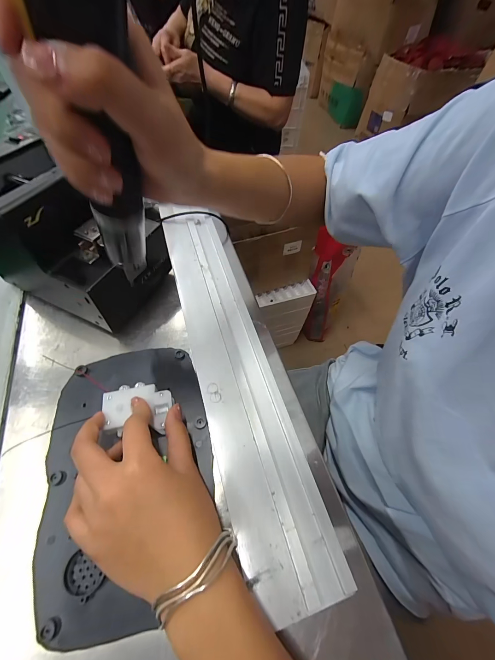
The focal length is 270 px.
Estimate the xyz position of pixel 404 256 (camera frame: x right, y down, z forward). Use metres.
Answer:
(0.157, -0.074, 0.272)

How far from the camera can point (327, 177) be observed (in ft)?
0.97

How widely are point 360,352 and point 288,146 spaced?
1787 mm

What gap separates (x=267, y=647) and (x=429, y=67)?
2925mm

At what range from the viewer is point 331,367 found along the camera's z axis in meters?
0.49

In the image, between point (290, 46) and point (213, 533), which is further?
point (290, 46)

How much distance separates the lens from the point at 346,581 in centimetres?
19.7

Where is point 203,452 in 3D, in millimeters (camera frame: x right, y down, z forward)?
(-42, 119, 263)

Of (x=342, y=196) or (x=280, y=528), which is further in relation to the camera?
(x=342, y=196)

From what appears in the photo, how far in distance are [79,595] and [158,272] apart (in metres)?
0.32

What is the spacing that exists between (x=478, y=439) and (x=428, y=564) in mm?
236

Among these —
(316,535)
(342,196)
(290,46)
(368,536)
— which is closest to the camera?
(316,535)

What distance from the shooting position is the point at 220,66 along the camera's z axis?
75.6 centimetres

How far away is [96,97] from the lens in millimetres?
121

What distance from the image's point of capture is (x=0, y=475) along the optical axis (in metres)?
0.25

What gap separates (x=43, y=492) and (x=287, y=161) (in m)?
0.41

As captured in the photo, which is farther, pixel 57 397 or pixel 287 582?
pixel 57 397

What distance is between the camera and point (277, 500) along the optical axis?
0.730 ft

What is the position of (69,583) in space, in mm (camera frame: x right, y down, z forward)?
(-134, 190, 204)

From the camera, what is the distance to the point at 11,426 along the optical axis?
0.27 m

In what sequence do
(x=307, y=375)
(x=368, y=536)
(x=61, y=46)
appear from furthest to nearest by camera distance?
1. (x=307, y=375)
2. (x=368, y=536)
3. (x=61, y=46)

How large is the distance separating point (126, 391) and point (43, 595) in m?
0.15

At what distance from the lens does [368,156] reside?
255 millimetres
